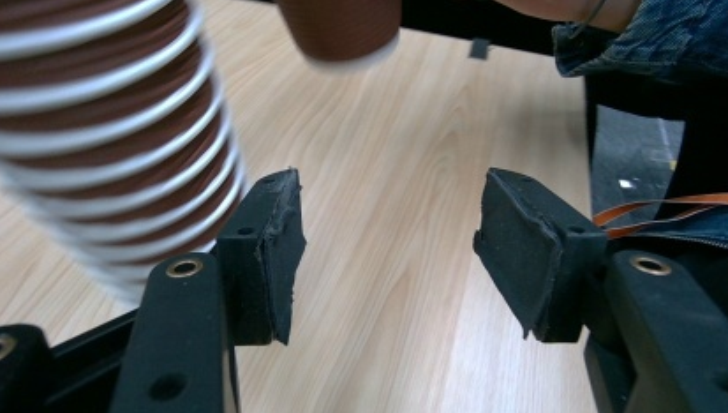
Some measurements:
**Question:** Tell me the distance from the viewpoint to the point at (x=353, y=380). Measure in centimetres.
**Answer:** 21.1 centimetres

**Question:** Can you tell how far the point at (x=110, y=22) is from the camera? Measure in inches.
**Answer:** 4.2 inches

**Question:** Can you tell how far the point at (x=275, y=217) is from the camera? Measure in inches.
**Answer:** 3.5 inches

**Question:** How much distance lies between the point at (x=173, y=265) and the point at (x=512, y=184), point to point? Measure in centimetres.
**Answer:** 8.2 centimetres

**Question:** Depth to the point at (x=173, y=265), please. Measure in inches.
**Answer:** 3.0 inches

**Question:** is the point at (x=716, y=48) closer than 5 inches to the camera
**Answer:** no

